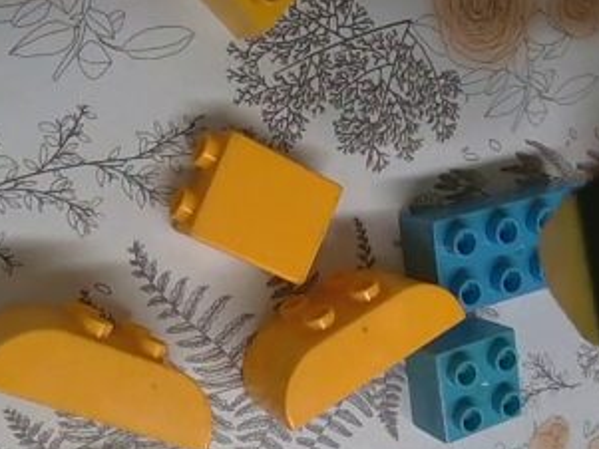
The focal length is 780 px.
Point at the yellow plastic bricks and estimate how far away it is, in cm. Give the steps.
Location: (263, 203)
Edge pixels: (194, 174), (323, 235)
Apparent span = √((323 - 194)² + (235 - 174)²) = 143 px
Real span ≈ 4.2 cm
Distance = focal length · real span / apparent span = 780 · 4.2 / 143 = 22.9 cm
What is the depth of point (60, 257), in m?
0.214
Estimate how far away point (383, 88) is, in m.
0.243
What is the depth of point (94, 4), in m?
0.206
